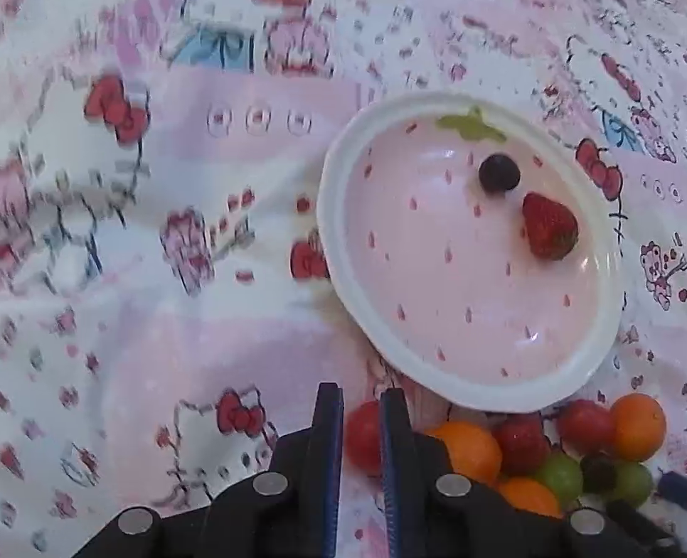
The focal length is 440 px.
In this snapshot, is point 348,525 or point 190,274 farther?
point 190,274

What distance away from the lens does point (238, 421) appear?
0.179 m

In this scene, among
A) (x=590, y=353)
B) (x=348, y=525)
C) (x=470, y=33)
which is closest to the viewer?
(x=348, y=525)

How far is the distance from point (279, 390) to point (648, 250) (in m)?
0.288

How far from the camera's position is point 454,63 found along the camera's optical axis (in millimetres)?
287

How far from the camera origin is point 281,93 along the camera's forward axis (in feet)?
0.776

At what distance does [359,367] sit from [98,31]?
0.249 meters

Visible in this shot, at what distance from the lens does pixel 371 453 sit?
18.1 cm

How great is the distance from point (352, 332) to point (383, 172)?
100 mm

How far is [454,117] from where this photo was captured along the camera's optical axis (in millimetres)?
265

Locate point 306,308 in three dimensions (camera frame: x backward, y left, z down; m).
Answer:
(-0.204, 0.017, 0.014)

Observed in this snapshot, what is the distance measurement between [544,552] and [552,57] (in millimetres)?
391

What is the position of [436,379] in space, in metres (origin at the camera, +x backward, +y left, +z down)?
(-0.196, -0.043, 0.047)

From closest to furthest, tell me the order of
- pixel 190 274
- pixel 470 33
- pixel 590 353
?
pixel 190 274
pixel 590 353
pixel 470 33

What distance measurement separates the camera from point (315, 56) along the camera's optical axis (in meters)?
0.247

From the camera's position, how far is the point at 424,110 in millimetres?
258

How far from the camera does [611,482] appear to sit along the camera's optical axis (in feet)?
0.642

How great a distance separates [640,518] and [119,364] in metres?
0.263

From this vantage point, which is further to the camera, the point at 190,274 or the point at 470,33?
the point at 470,33

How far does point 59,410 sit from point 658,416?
316mm

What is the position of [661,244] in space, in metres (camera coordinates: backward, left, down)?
(-0.278, -0.250, -0.029)

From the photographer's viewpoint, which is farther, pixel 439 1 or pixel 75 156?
pixel 439 1

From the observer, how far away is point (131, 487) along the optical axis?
0.158 m
